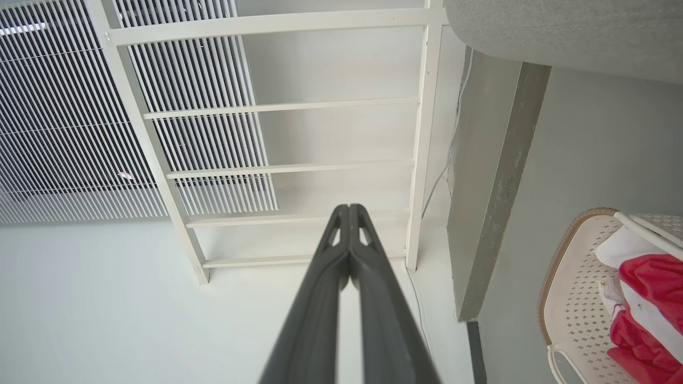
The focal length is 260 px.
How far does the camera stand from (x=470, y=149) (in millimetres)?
832

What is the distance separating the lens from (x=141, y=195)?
1.037 meters

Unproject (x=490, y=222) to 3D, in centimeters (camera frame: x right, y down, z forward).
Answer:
(43.3, 9.7, 76.3)

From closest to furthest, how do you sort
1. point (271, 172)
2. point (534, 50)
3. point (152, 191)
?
point (534, 50) < point (271, 172) < point (152, 191)

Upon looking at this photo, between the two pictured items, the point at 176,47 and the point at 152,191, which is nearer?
the point at 176,47

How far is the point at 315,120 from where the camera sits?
99.4cm

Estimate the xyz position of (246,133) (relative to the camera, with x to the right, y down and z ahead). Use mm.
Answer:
(-297, -174, 800)

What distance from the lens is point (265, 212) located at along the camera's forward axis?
102.0 cm

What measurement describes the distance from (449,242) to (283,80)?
0.887 m

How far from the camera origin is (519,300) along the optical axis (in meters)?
0.722

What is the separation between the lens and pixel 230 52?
710 mm

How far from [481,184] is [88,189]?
1.468 m

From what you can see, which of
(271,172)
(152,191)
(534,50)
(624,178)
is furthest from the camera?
(152,191)

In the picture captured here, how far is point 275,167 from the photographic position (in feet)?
2.734

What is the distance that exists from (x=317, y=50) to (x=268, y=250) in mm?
766

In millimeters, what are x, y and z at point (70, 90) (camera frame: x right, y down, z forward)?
(-890, -321, 802)

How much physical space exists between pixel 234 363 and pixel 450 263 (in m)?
0.908

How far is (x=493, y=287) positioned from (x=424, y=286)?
24.6 centimetres

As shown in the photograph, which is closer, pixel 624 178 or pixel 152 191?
pixel 624 178

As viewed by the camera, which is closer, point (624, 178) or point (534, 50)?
point (534, 50)

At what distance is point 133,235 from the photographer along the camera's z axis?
1.082 m

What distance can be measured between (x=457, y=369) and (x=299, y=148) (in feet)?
3.368

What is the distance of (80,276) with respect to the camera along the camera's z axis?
40.78 inches
